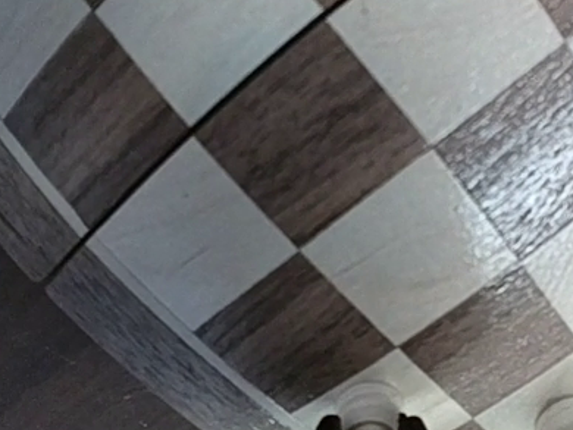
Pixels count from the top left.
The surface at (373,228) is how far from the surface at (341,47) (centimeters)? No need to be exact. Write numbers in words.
Three centimetres
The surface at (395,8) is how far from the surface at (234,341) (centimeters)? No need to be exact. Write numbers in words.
Seven centimetres
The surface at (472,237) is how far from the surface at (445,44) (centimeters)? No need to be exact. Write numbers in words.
Four centimetres
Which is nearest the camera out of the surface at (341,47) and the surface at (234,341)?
The surface at (341,47)
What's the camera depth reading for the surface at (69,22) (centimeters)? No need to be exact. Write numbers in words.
Eight centimetres
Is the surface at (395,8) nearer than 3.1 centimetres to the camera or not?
No
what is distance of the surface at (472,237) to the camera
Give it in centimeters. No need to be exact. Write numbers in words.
Nine centimetres
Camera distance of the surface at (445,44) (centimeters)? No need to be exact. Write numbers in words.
Eight centimetres
